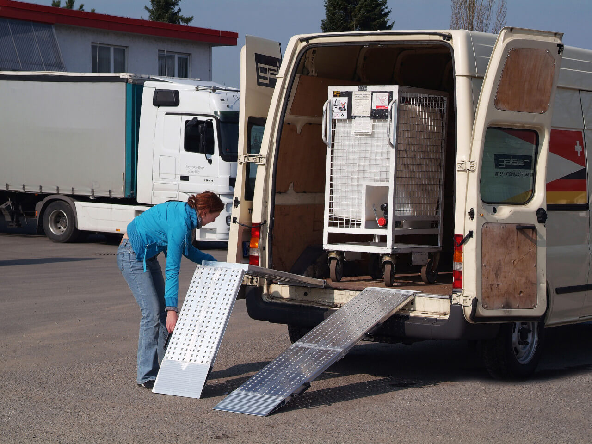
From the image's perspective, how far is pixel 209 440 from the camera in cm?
498

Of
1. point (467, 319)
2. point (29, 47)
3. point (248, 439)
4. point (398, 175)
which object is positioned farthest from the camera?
point (29, 47)

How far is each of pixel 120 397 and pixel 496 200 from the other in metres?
3.14

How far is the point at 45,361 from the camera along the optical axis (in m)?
7.02

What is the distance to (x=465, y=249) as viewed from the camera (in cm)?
591

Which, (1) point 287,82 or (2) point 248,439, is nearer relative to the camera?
(2) point 248,439

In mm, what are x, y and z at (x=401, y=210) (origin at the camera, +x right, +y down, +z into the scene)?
(929, -104, 7117)

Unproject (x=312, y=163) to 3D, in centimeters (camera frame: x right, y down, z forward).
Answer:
(16, -57, 785)

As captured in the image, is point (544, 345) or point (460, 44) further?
point (544, 345)

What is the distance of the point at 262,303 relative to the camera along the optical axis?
6828 millimetres

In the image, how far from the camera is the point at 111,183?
16156 mm

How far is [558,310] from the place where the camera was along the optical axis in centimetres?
673

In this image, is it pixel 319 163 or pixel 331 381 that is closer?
pixel 331 381

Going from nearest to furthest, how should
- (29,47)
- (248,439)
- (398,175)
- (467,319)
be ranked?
1. (248,439)
2. (467,319)
3. (398,175)
4. (29,47)

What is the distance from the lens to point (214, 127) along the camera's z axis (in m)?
15.1

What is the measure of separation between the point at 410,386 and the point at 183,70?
24.3 metres

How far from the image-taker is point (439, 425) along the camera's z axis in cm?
536

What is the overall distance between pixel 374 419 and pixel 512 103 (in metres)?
2.52

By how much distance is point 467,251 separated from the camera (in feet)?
19.4

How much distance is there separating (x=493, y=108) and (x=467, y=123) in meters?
0.21

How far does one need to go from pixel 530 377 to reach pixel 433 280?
1.24 metres

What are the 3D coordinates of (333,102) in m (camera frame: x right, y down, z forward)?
(0.33, -1.06, 7.20)

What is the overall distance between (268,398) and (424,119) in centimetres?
304
